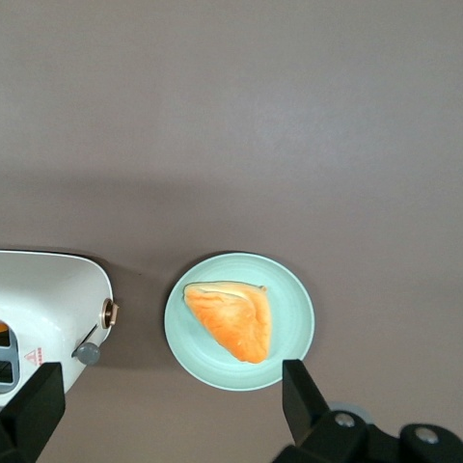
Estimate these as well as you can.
closer to camera: the green plate near <292, 318> or the toaster button near <89, 353>? Answer in a sentence. From the camera's viewpoint, the closer of the green plate near <292, 318> and the toaster button near <89, 353> is the toaster button.
How wide is the orange pastry near <231, 317> where the fingers would close on it? Answer in a sentence. The orange pastry near <231, 317> measures 3.7 inches across.
